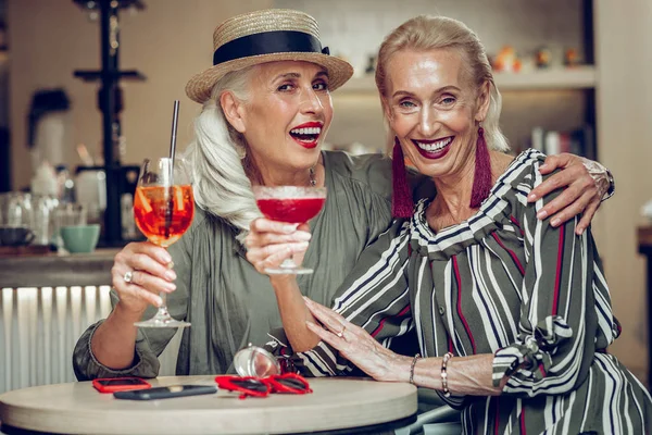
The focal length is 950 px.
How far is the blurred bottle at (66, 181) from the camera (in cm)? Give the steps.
Edge pixels: (64, 165), (68, 202)
Real size: about 18.5 cm
Size in the image = sqrt((68 - 64)^2 + (202 - 165)^2) = 37 px
Distance = focal length * real size / size in the image = 950 * 18.5 / 37 = 475.0 cm
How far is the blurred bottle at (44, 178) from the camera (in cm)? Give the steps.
Edge pixels: (44, 160), (44, 195)
Real size: about 16.3 cm
Size in the image = 195 - 160 = 35 px
Distance = focal length * real size / size in the image = 950 * 16.3 / 35 = 442.4 cm
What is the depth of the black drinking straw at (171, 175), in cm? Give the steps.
Edge pixels: (176, 99), (167, 234)
Real size: about 25.8 cm
Size in the image = sqrt((176 - 167)^2 + (234 - 99)^2) = 135 px
Distance = focal length * real size / size in the image = 950 * 25.8 / 135 = 181.6 cm
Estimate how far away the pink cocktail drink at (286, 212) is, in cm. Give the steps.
Edge pixels: (256, 202), (324, 201)
Real size: about 12.9 cm
Size in the image = sqrt((324 - 256)^2 + (202 - 201)^2) = 68 px
Distance = focal length * real size / size in the image = 950 * 12.9 / 68 = 180.2 cm
